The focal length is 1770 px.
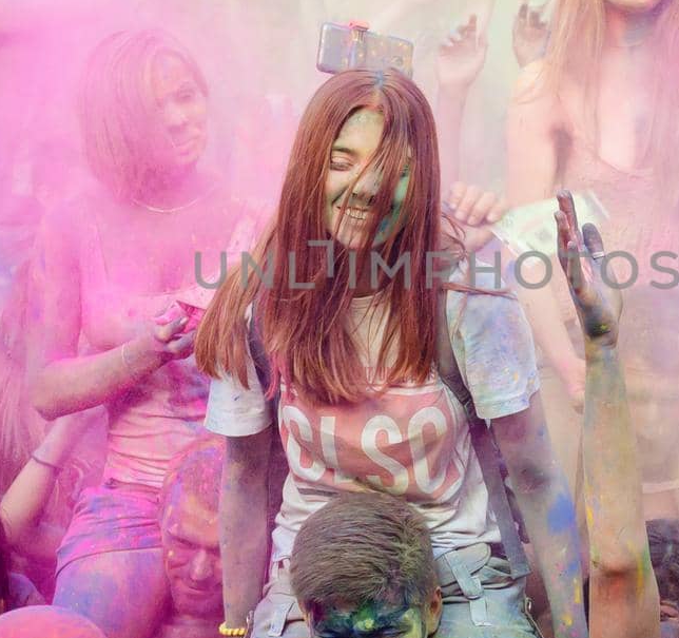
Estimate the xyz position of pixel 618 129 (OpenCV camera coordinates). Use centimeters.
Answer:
(75, -51, 474)

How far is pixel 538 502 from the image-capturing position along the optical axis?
398cm

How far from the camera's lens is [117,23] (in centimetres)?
495

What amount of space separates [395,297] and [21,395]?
141 cm

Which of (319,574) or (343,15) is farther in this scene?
(343,15)

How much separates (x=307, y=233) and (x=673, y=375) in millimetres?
1223

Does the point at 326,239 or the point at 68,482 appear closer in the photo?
the point at 326,239

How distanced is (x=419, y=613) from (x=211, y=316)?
86 centimetres

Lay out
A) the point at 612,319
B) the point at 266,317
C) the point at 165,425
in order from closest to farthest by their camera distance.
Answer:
the point at 612,319 < the point at 266,317 < the point at 165,425

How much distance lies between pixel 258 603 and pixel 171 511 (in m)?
0.61

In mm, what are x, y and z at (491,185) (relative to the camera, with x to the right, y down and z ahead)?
(430, -378, 4967)

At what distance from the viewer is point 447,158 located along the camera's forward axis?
496 cm

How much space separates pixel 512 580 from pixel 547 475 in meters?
0.25

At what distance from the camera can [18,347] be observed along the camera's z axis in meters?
4.94

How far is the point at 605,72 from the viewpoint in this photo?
475 centimetres

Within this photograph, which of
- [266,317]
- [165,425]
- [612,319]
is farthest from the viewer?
[165,425]

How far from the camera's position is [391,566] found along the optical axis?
12.2 feet

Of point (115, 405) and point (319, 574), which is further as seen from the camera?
point (115, 405)

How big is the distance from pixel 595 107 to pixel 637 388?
769 millimetres

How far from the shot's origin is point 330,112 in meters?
4.02

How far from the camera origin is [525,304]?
4669mm

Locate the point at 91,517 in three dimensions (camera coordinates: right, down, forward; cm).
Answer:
(-66, 53, 476)

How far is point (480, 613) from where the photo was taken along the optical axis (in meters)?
3.86
